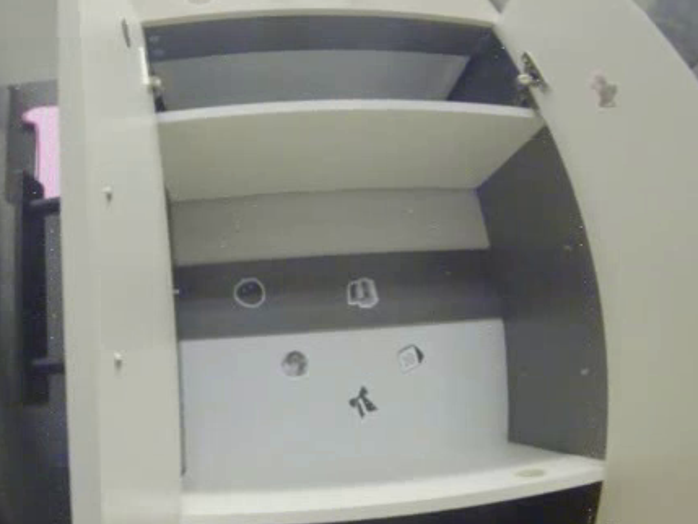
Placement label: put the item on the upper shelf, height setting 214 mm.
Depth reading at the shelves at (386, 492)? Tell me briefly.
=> Seen from the camera, the shelves at (386, 492) lies at a depth of 54.0 centimeters.
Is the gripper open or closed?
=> Can't tell, no gripper is visible.
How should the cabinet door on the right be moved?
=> Swing it gently on its hinges without forcing it.
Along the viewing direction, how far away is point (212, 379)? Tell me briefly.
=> Along the camera's viewing axis, point (212, 379) is 69.7 centimeters out.
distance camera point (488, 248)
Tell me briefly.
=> The distance from the camera to point (488, 248) is 86.2 centimeters.
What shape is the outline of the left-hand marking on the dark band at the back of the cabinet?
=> Round, like a ring.
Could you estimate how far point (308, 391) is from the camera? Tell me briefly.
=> Seen from the camera, point (308, 391) lies at a depth of 72.5 centimeters.
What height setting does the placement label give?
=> The label gives a height setting of 214 mm.
